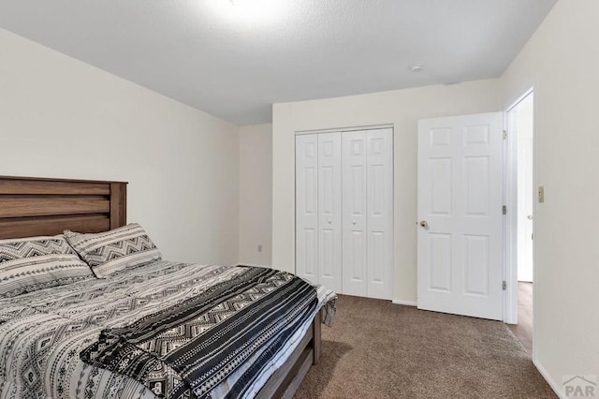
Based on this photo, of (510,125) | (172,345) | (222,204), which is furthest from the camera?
(222,204)

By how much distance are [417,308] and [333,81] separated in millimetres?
2578

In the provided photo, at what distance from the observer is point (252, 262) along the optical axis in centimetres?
501

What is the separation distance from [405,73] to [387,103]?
0.51m

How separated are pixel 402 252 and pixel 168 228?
2807 mm

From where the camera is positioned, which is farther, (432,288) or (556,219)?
(432,288)

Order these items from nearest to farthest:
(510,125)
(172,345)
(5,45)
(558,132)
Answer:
(172,345) < (558,132) < (5,45) < (510,125)

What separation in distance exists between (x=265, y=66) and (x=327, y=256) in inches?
90.8

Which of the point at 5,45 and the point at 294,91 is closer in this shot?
the point at 5,45

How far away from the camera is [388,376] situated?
2.01m

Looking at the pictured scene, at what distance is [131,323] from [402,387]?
1634 millimetres

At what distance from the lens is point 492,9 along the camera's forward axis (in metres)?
1.94

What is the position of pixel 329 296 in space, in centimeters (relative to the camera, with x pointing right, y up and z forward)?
(23, -74, 229)

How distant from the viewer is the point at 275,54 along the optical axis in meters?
2.56

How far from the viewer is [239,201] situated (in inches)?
201

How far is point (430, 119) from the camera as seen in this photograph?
3.13m

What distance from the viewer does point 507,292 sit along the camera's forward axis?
9.41 feet

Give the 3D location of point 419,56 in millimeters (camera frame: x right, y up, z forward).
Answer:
(1046, 1241, 2604)

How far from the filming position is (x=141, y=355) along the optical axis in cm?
105

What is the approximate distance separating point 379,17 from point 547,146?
141 cm

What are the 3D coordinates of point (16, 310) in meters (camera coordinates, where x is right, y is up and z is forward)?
(-1.43, -0.56, 1.51)

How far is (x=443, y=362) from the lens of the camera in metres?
2.16

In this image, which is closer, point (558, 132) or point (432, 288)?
point (558, 132)
